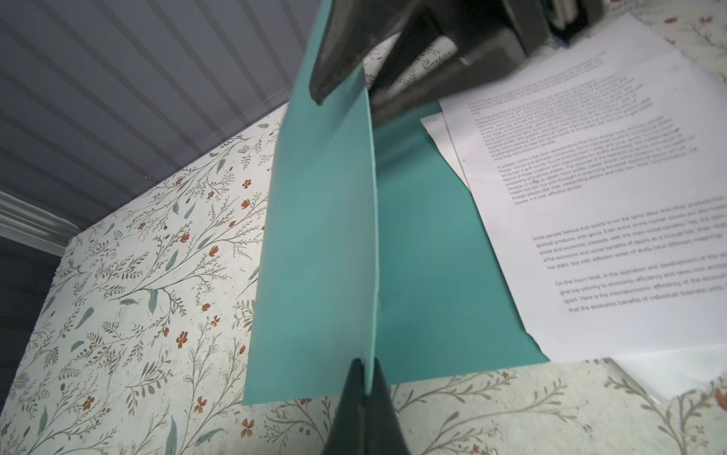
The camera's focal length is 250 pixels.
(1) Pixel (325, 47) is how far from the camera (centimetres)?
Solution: Around 11.2 centimetres
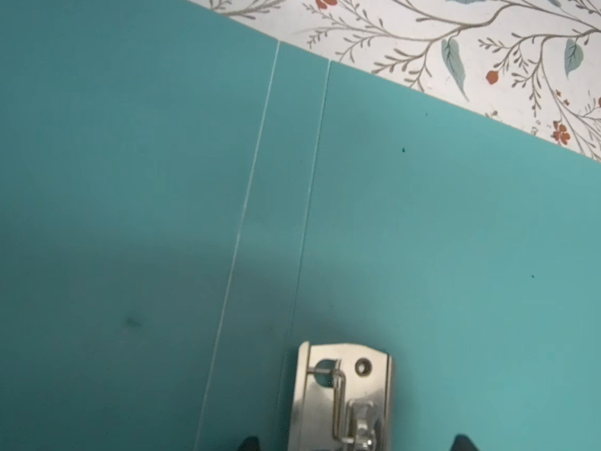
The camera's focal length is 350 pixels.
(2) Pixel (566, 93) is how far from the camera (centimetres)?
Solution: Around 18.7 centimetres
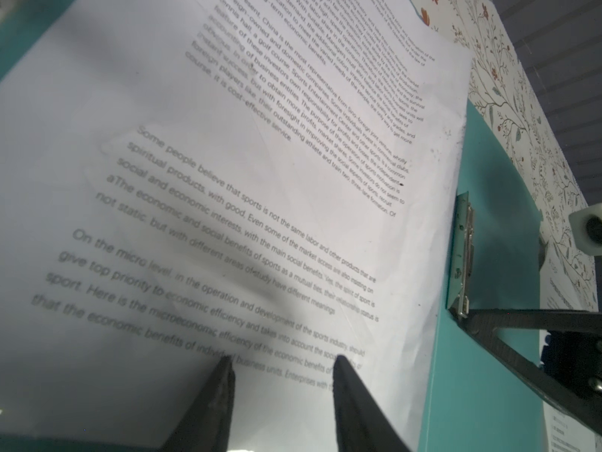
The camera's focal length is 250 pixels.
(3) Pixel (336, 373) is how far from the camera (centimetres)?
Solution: Around 8.9 centimetres
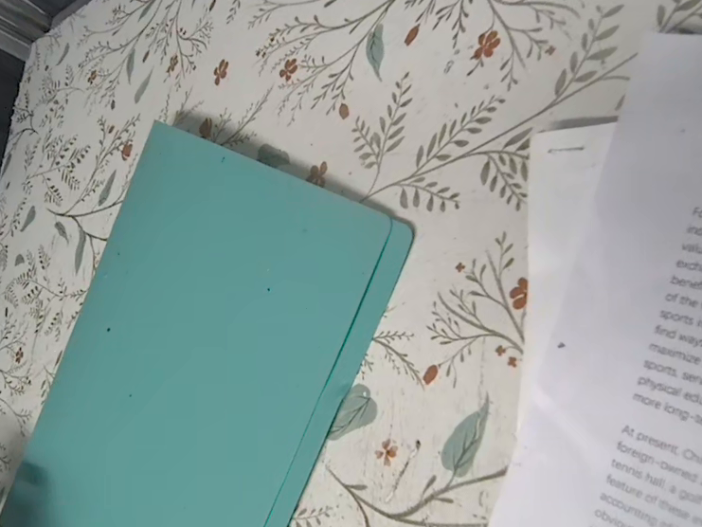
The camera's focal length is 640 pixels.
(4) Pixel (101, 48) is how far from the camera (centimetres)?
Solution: Around 59.2 centimetres
